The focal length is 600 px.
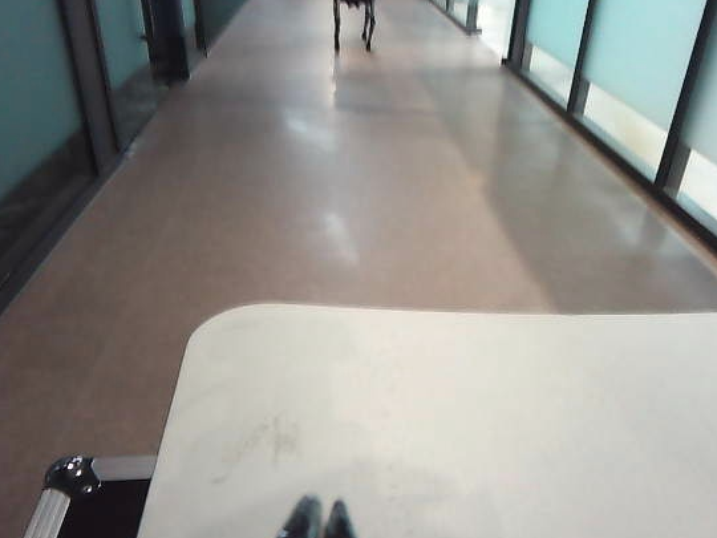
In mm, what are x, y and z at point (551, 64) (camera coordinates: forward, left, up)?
(2989, -958, 1013)

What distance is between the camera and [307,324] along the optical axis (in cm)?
37.0

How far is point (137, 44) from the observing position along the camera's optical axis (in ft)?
7.949

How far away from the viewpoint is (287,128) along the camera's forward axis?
2607 millimetres

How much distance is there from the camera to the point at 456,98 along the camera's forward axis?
121.13 inches

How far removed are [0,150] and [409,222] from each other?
1.121 meters

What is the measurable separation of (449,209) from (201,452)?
1.816 metres

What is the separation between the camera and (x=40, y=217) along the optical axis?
1666mm

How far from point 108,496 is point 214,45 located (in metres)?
3.632

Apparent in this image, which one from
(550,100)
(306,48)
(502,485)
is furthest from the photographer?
(306,48)

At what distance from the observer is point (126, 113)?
7.540 ft

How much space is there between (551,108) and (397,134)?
920mm

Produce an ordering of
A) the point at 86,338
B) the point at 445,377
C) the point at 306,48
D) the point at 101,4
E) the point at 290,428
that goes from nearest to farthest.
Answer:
the point at 290,428 → the point at 445,377 → the point at 86,338 → the point at 101,4 → the point at 306,48

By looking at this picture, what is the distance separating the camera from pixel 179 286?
1568 mm

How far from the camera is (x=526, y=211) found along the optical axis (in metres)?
2.047

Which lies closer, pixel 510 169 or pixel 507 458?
pixel 507 458

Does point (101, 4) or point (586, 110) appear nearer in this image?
point (101, 4)

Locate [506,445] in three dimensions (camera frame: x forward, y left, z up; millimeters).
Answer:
(294, -73, -87)

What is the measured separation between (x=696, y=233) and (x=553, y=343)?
6.056 feet

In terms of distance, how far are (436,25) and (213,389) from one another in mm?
4705

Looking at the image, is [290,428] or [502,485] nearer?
[502,485]

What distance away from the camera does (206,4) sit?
3408 mm

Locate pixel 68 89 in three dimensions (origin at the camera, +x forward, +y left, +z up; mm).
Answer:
(1828, 850, 526)
